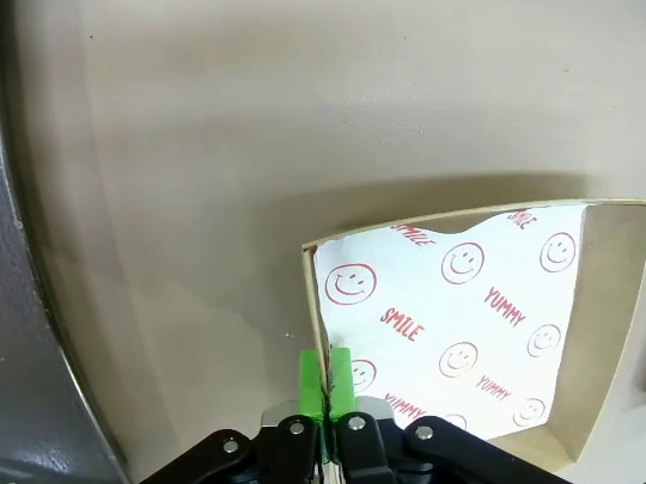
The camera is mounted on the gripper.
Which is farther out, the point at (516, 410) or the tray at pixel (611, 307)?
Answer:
the point at (516, 410)
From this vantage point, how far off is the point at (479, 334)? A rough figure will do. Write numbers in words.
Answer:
seventeen centimetres
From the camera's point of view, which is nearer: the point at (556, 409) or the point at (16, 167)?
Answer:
the point at (16, 167)
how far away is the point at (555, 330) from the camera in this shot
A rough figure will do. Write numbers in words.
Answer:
seventeen centimetres
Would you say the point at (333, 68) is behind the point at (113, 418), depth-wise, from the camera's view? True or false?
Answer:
false
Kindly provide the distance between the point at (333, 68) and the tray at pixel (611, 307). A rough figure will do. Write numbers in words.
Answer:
fourteen centimetres
